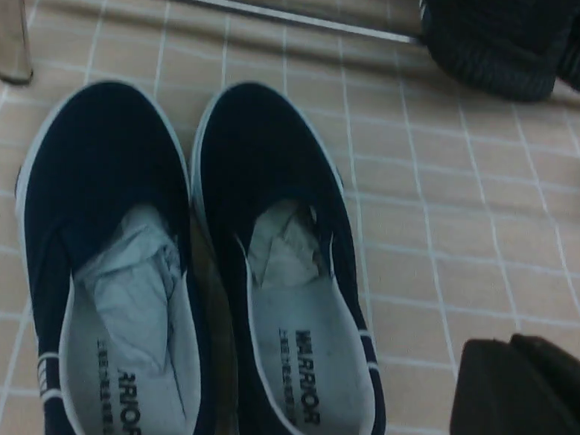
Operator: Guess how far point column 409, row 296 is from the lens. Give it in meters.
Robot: 0.413 m.
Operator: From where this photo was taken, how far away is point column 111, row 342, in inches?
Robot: 12.3 in.
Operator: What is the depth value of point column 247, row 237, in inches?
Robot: 12.8 in.
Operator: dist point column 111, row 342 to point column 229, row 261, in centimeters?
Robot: 6.9 cm.
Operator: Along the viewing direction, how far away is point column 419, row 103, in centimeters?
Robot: 53.1 cm.
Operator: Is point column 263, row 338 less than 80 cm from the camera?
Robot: Yep.
